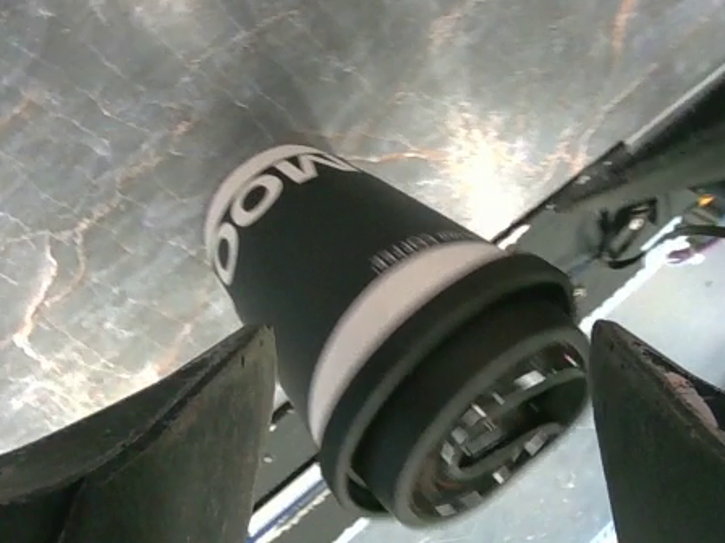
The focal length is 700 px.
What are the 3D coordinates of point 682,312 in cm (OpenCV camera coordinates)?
(25.6, 3.3, 53.6)

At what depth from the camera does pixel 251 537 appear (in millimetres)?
361

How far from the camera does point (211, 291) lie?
0.270 metres

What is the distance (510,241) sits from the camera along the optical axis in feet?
1.179

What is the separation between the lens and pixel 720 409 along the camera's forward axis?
0.091 metres

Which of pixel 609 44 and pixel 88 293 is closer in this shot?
pixel 88 293

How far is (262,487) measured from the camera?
0.348m

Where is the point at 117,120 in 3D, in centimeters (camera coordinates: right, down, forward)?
(-7.3, -4.6, 21.7)

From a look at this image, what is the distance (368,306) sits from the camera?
0.582ft

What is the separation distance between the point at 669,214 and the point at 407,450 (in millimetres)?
330

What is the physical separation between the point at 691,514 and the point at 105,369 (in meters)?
0.221

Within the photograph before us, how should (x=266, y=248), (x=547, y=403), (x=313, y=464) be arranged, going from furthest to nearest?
(x=313, y=464) > (x=266, y=248) > (x=547, y=403)

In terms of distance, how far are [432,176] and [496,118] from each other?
39 millimetres

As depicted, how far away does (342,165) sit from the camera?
24.2 centimetres

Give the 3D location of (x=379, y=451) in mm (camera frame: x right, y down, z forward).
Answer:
(5, 44, 171)

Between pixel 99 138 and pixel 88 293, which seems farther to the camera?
pixel 88 293

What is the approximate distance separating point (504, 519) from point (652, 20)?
1.232ft

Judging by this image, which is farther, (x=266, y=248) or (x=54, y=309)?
(x=54, y=309)

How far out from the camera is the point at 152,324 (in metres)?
0.263

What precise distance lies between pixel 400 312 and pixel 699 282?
1.438 ft

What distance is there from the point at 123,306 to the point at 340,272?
10.0cm

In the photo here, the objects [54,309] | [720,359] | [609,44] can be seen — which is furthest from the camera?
[720,359]

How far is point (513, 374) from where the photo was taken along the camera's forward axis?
0.577ft
